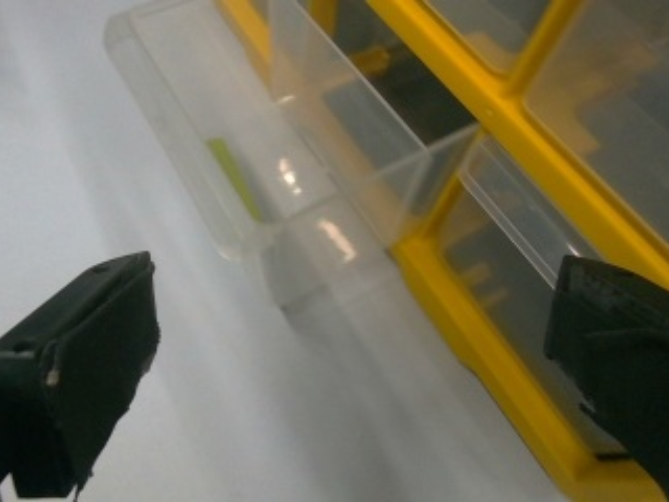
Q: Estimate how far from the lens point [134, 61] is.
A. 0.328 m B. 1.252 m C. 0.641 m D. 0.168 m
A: D. 0.168 m
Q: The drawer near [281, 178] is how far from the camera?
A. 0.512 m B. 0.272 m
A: B. 0.272 m
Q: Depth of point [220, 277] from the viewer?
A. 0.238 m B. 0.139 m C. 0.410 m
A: A. 0.238 m
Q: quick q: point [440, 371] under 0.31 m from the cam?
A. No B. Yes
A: B. Yes
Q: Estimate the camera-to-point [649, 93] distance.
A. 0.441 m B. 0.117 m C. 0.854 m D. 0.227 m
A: B. 0.117 m
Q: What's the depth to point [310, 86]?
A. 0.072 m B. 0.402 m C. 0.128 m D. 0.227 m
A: D. 0.227 m
